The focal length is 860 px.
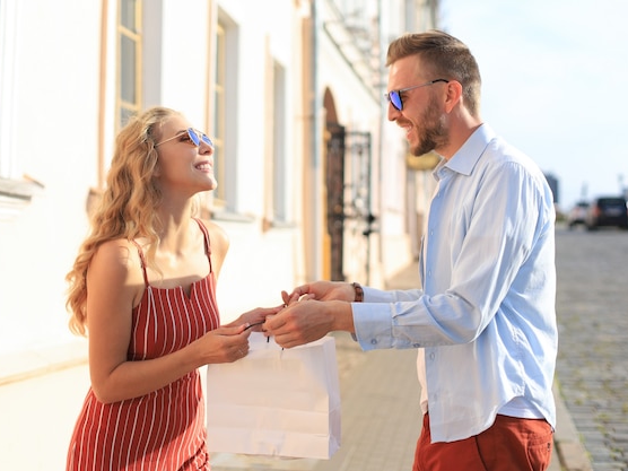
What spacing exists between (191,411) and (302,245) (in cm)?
871

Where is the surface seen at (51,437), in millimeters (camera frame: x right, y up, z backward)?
(-1399, -1077, -4570)

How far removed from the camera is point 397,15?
75.9 feet

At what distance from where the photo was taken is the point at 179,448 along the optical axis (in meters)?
2.72

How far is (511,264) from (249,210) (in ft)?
21.8

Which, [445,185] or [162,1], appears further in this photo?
[162,1]

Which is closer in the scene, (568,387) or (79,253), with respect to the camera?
(79,253)

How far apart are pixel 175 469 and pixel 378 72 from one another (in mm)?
16578

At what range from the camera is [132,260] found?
8.42 feet

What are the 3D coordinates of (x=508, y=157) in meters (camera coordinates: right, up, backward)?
(0.55, 0.22, -2.41)

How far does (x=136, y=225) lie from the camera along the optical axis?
2.67 m

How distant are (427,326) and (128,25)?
4584 mm

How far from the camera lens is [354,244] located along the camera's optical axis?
15551 millimetres

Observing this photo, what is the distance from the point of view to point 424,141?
2.67 meters

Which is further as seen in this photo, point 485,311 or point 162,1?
point 162,1

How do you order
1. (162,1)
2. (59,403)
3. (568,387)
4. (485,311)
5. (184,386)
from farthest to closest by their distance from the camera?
(568,387) > (162,1) > (59,403) > (184,386) > (485,311)

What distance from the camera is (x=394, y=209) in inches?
892

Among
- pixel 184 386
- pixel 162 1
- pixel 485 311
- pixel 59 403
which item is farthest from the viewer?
pixel 162 1

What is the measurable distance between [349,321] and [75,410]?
291 centimetres

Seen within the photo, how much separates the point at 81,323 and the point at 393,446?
3878mm

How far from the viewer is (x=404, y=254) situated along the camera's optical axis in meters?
24.7

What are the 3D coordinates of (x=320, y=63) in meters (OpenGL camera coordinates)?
(0.09, 2.50, -12.48)

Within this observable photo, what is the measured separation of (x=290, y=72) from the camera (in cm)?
1074
